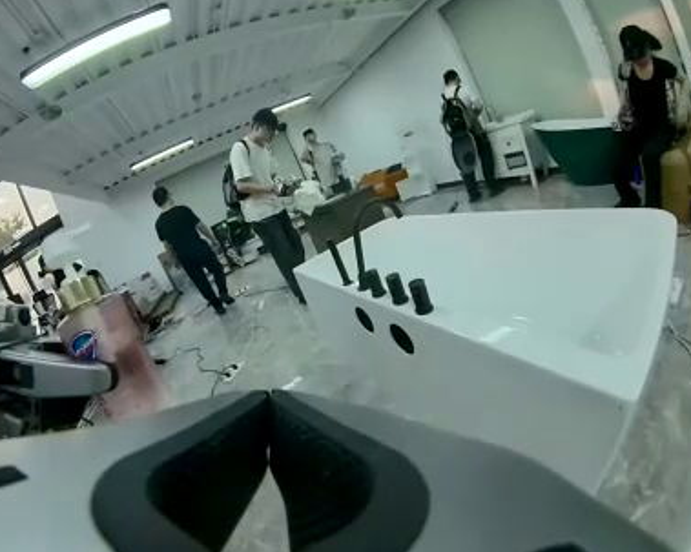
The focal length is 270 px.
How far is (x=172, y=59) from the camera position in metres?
1.949

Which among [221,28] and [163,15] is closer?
[163,15]

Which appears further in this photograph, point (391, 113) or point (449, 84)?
point (391, 113)

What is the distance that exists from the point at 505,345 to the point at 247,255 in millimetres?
5155

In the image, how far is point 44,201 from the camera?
3.382 m

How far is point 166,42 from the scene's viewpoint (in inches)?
71.02

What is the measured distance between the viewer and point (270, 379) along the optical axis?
161.4 centimetres

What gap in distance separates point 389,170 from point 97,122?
16.448ft

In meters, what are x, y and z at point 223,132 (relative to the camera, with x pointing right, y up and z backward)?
(-2.216, 2.757, -4.459)

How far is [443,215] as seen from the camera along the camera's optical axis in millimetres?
1450

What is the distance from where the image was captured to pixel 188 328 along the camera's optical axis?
114.64 inches

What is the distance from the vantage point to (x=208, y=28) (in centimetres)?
194.9

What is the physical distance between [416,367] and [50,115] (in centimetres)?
308.8

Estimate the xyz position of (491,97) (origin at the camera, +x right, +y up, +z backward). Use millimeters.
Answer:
(2114, 2369, -3312)

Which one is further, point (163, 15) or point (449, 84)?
point (449, 84)

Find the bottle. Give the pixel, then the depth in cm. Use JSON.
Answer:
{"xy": [101, 347], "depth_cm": 16.8}

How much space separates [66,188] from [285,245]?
404.3 cm

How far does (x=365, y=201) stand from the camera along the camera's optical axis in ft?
8.132
